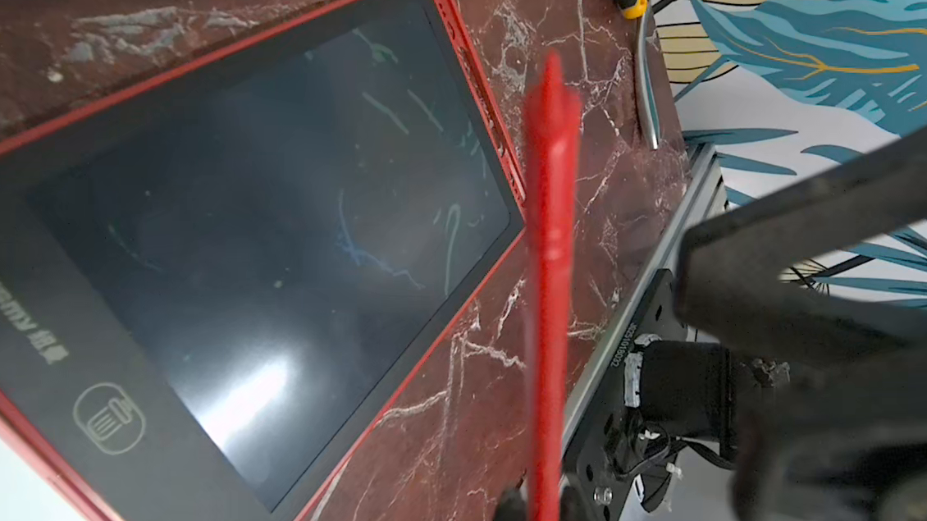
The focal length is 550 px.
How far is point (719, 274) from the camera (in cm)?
8.0
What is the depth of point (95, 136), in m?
0.157
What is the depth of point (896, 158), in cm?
7.6
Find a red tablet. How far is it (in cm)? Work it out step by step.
Location: (193, 271)
Opposite edges: (135, 85), (310, 504)
Size in pixels = √((310 − 135)² + (504 − 85)²) = 454 px
True size ≈ 14.7 cm
Distance from the camera = focal length × true size / size in pixels = 550 × 14.7 / 454 = 17.8 cm
